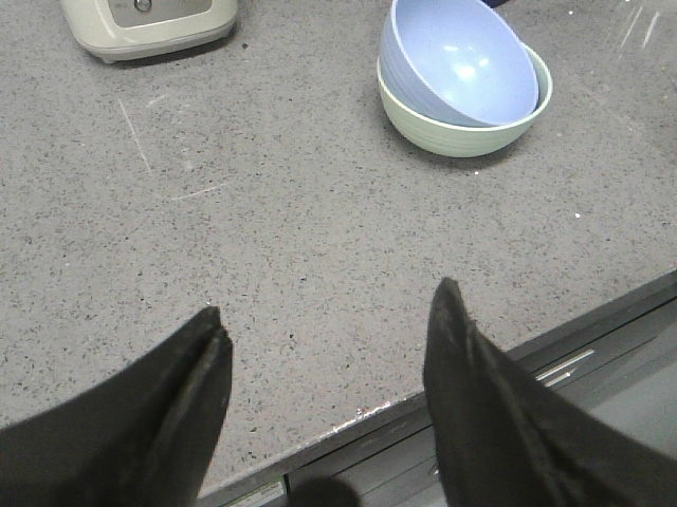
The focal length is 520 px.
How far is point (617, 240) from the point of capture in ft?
1.24

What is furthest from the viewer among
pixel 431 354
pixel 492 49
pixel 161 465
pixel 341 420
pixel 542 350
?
pixel 492 49

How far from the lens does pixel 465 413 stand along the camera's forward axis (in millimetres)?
96

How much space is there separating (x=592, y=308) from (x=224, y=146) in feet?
0.97

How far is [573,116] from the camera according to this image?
0.46 metres

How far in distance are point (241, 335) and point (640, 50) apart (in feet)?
1.57

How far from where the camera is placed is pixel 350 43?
513 mm

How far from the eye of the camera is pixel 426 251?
36.7cm

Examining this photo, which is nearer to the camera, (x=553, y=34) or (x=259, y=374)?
(x=259, y=374)

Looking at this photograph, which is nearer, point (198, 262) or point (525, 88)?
point (198, 262)

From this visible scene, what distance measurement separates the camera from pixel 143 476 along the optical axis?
0.07 metres

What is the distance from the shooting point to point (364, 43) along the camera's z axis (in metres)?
0.51

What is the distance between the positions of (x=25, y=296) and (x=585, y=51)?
1.732 ft

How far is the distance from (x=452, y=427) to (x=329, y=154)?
33.5 cm

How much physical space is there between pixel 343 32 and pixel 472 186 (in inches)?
8.95

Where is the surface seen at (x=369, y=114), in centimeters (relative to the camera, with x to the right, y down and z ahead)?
(2.6, -10.1, 45.2)

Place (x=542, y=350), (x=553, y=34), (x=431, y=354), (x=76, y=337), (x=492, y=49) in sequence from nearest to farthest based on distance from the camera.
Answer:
1. (x=431, y=354)
2. (x=76, y=337)
3. (x=542, y=350)
4. (x=492, y=49)
5. (x=553, y=34)

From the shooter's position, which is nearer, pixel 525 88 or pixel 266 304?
pixel 266 304

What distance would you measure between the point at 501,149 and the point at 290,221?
0.619ft

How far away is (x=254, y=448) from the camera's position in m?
0.28

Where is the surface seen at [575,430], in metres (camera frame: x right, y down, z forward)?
(0.033, 0.028, 0.073)

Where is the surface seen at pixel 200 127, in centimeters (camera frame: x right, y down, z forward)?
(-11.6, -8.6, 43.4)

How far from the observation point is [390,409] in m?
0.30
